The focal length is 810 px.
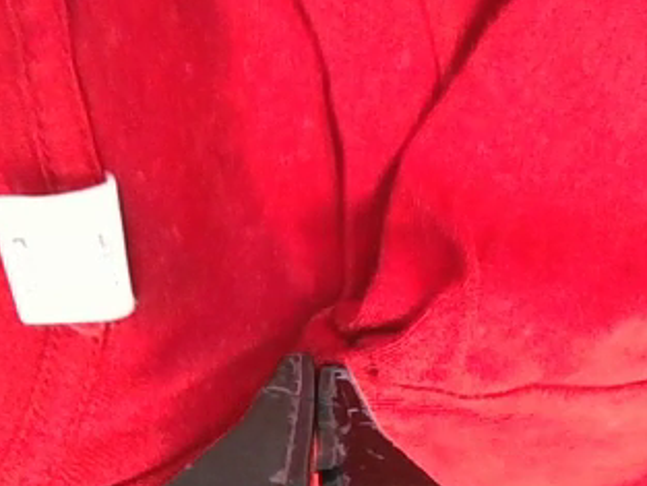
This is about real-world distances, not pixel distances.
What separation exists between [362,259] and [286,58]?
0.133 feet

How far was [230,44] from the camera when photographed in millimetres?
138

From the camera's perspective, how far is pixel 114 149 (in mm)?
139

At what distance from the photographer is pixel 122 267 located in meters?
0.145

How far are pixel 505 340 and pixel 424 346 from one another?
0.016 meters

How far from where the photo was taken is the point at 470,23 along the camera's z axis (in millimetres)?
144

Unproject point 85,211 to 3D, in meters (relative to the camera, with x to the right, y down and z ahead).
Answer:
(-0.040, -0.005, 0.137)

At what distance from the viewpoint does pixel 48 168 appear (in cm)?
13.6

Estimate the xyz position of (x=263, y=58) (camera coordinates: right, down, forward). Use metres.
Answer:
(-0.010, -0.032, 0.141)

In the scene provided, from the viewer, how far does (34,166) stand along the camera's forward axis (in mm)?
136

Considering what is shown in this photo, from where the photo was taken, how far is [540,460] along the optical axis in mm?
178

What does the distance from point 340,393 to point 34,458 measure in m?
0.076

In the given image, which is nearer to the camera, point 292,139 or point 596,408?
point 292,139

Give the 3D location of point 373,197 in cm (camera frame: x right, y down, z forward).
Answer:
(0.9, -0.8, 15.2)

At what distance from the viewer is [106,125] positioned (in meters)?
0.137

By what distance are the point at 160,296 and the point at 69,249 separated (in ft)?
0.065

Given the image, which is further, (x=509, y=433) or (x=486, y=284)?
(x=509, y=433)

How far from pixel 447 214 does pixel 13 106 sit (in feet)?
0.256

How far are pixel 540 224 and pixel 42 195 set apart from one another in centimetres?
9.0

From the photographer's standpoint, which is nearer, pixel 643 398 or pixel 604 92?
pixel 604 92

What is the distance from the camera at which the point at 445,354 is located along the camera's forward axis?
6.12 inches
